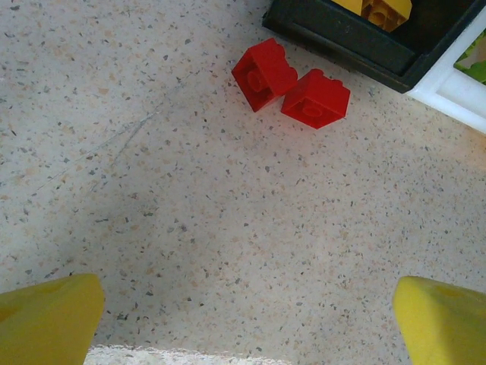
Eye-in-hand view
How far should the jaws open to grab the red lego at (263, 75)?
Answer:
about 0.035 m
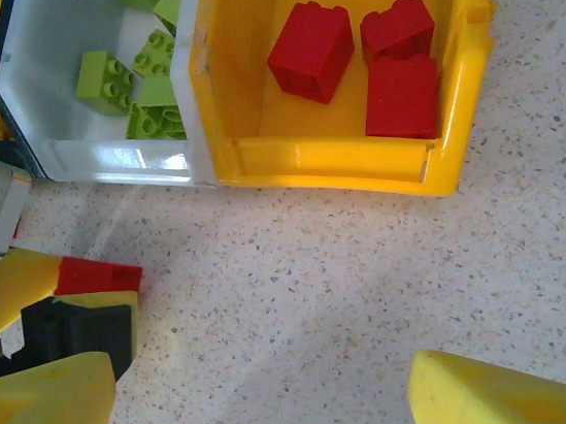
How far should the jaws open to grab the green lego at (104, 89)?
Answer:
about 0.035 m
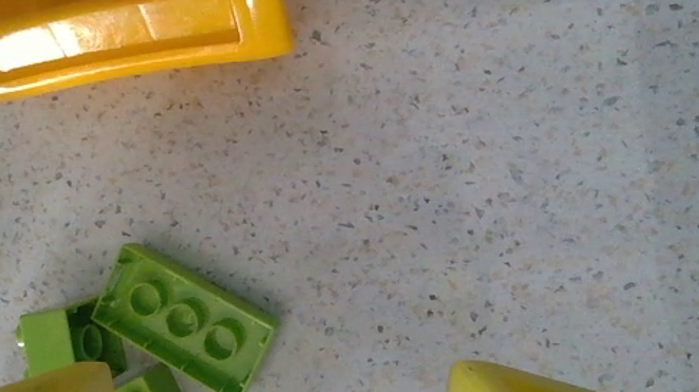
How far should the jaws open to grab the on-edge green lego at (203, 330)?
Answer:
about 0.034 m
